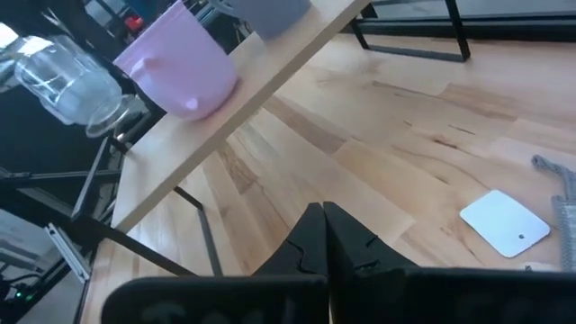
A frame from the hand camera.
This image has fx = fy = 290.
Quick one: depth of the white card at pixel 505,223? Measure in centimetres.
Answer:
21.4 cm
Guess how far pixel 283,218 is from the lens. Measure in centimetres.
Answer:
36.2 cm
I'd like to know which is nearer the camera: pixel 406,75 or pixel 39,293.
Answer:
pixel 406,75
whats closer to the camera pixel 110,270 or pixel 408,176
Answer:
pixel 408,176
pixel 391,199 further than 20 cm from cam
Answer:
yes
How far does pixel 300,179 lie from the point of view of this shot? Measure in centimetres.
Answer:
39.1 cm
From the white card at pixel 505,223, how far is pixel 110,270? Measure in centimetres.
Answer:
63.4 cm
